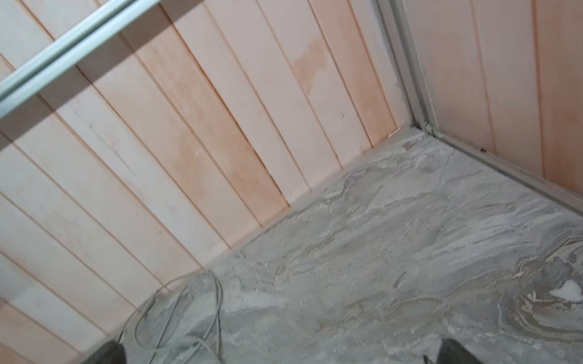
Depth-wise, of the spot at (565, 87) and the spot at (246, 127), the nearer is the spot at (565, 87).
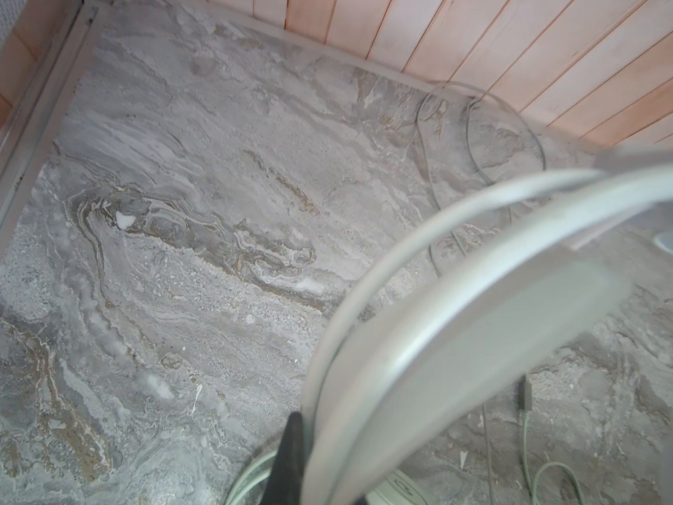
Depth-wise, of the spot at (283, 412) and the spot at (637, 25), the nearer is the spot at (283, 412).
